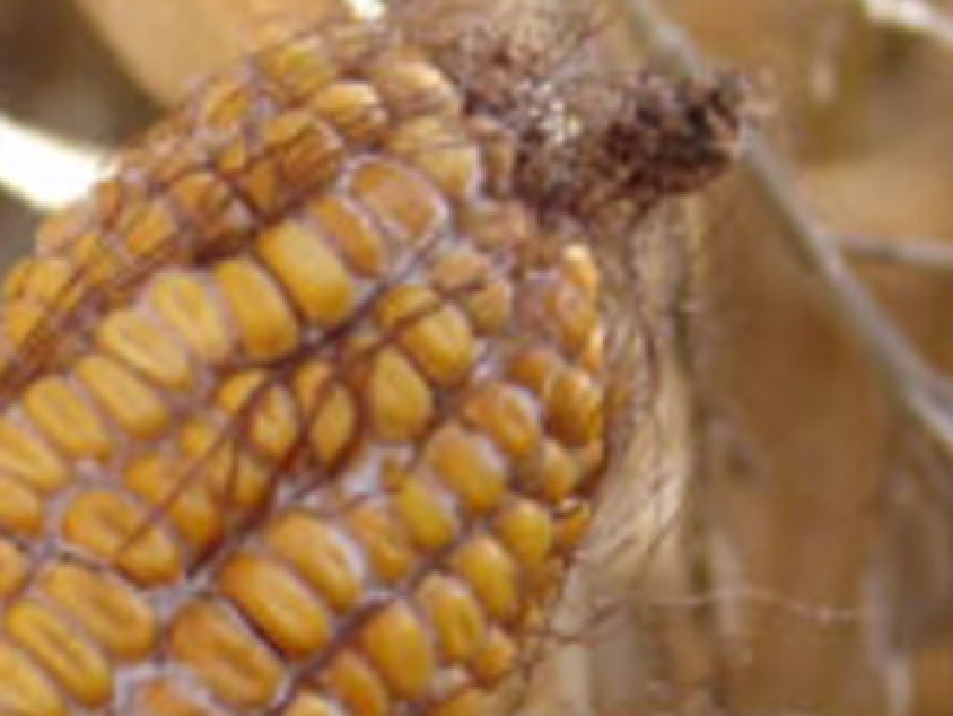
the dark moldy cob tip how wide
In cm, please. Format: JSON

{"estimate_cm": 1.1}

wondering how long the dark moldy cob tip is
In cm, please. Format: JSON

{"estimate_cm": 2.0}

